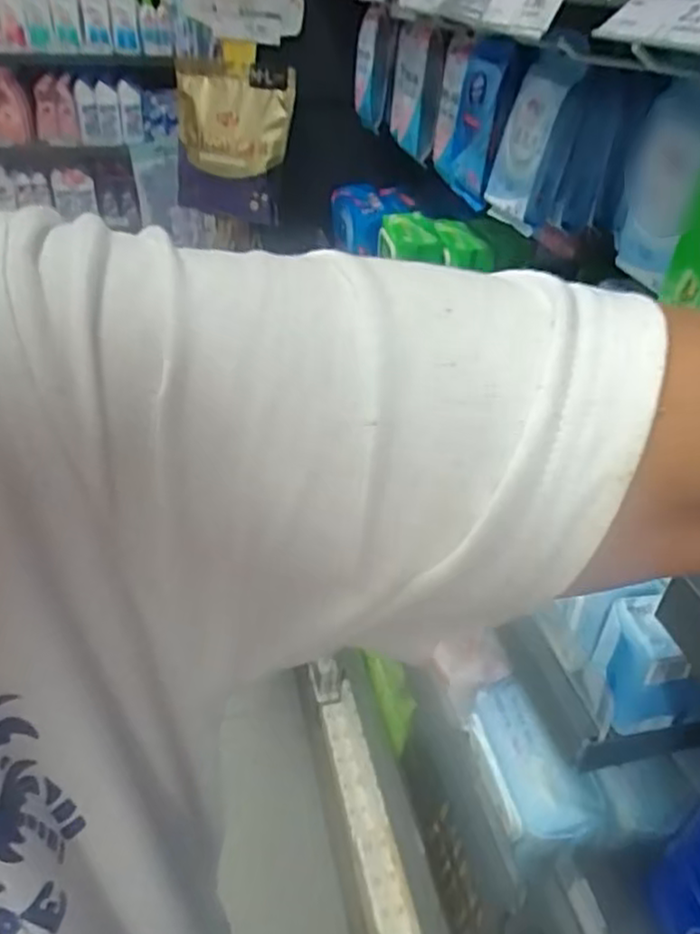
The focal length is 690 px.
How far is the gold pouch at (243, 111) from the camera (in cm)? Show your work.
Edges: (177, 112), (294, 112)
Real span ≈ 17.6 cm
Span in the image = 294 − 177 = 117 px
Depth = focal length × real span / span in the image = 690 × 17.6 / 117 = 103.8 cm
